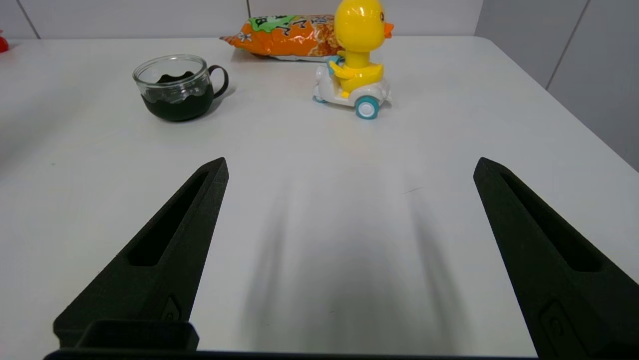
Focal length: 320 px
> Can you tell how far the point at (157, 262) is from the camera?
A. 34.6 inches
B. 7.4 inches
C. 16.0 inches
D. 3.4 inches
D. 3.4 inches
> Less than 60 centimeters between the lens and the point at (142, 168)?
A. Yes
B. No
A. Yes
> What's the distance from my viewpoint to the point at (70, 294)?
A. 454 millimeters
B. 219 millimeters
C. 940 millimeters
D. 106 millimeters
B. 219 millimeters
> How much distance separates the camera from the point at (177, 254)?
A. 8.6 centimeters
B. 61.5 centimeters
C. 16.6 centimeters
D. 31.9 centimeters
A. 8.6 centimeters
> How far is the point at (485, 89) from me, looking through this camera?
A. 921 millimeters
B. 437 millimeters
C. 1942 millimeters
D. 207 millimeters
B. 437 millimeters
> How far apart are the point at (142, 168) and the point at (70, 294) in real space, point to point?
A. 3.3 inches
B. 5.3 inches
B. 5.3 inches
